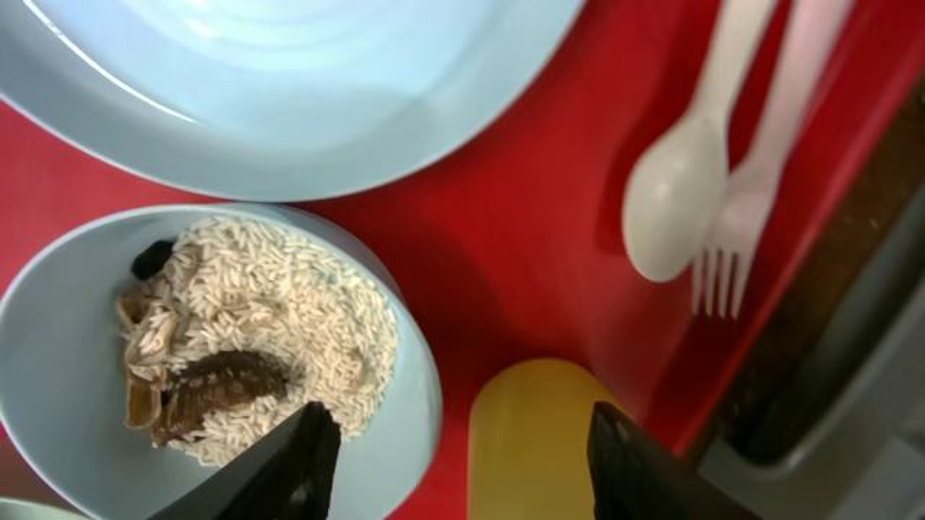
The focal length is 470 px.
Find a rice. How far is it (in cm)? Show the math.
Pixel: (275, 298)
Edge pixels: (170, 347), (395, 318)
Size in the image = sqrt((395 - 170)^2 + (347 - 318)^2) = 227 px
Actual size: about 7.5 cm
Depth = focal length * actual size / size in the image = 470 * 7.5 / 227 = 15.5 cm
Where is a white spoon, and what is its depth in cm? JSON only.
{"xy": [675, 187], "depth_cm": 16.1}
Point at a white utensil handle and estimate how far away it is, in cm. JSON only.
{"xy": [737, 28], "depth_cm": 14.5}
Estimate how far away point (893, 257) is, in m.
0.16
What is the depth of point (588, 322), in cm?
19.0
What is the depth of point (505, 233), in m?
0.17
